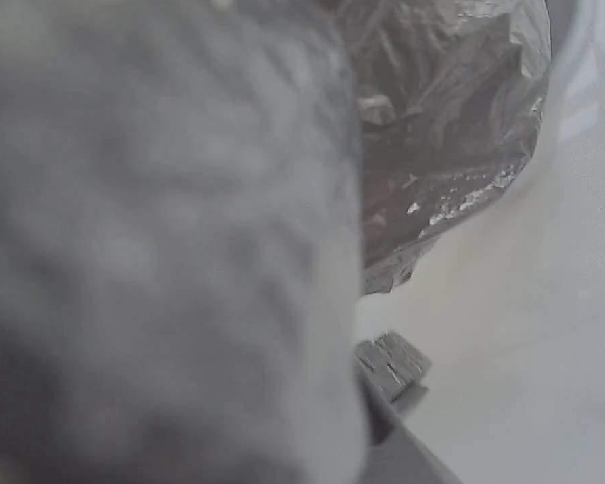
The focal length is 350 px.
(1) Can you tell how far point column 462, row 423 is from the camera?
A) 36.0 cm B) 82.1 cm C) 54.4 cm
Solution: A)
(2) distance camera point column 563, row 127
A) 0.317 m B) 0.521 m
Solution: A)
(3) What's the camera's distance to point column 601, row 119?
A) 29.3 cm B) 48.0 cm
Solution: A)
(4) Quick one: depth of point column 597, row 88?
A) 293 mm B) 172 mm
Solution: A)
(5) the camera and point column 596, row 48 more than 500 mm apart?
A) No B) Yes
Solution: A)
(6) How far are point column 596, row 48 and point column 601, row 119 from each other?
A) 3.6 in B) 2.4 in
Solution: A)
